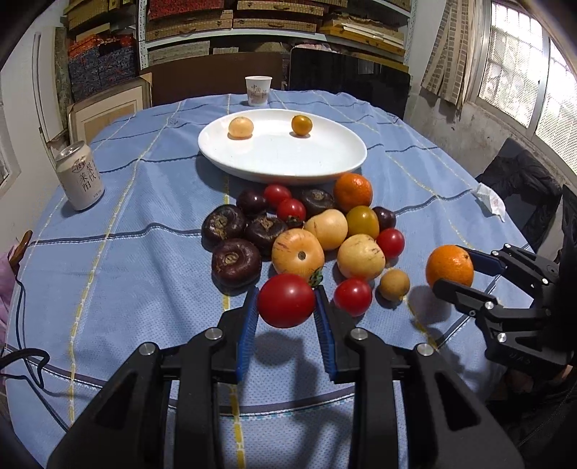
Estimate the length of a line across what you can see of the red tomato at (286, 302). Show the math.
Real span ≈ 2.8 cm
Edge pixels: (286, 273), (286, 328)
Span in the image = 328 − 273 = 55 px
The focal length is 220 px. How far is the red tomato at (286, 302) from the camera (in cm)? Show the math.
Distance = focal length × real span / span in the image = 220 × 2.8 / 55 = 11.2 cm
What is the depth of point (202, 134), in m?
0.292
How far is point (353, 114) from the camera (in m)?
0.541
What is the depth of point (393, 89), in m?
1.272
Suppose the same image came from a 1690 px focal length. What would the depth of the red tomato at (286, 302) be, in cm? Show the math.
Distance = focal length × real span / span in the image = 1690 × 2.8 / 55 = 86.0 cm
